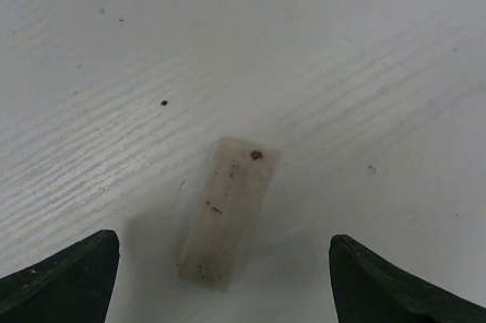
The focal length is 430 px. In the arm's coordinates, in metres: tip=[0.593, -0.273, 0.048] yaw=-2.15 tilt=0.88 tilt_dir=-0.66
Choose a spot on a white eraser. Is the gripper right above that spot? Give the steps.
White eraser: pixel (239, 179)
Going straight down, the gripper lands at: (220, 237)
Offset right in the image ≈ 0.007 m
Offset up in the image ≈ 0.022 m
Image right, in the arm's axes = (cos(yaw), sin(yaw)) = (cos(-2.15), sin(-2.15)) = (-0.547, -0.837)
Image up, in the arm's axes = (-sin(yaw), cos(yaw)) = (0.837, -0.547)
Move = offset right × image right + offset up × image up = 0.007 × (-0.547, -0.837) + 0.022 × (0.837, -0.547) = (0.015, -0.018) m
Goal = tip + move = (0.593, -0.273) + (0.015, -0.018) = (0.608, -0.291) m
Length of the move = √(0.015² + (-0.018)²) = 0.023 m
Lined up (within 0.02 m)? 0.023 ≥ 0.02, so no
